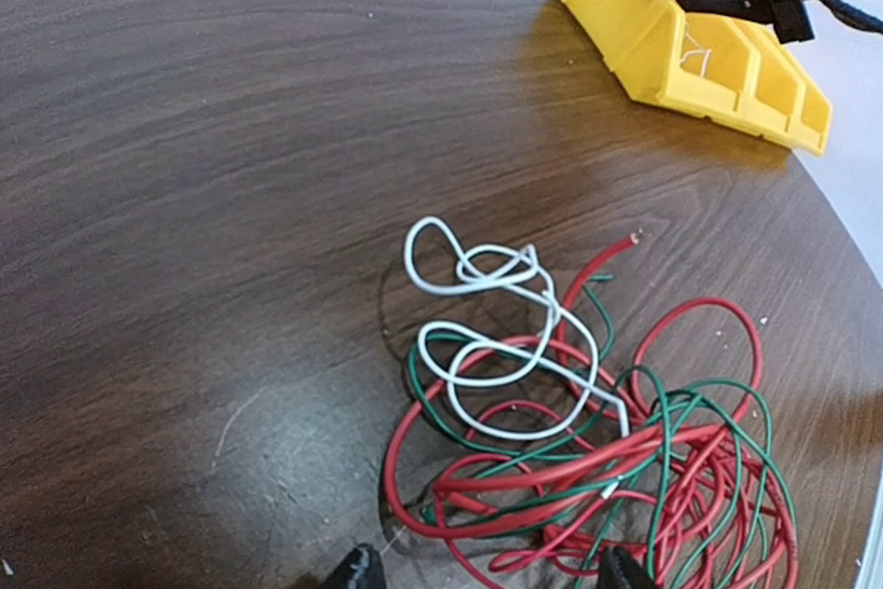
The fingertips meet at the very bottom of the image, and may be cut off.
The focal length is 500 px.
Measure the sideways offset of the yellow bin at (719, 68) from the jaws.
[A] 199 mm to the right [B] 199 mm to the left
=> A
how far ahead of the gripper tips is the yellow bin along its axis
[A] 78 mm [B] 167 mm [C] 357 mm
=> C
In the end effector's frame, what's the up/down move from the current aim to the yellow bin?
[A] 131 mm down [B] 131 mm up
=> B
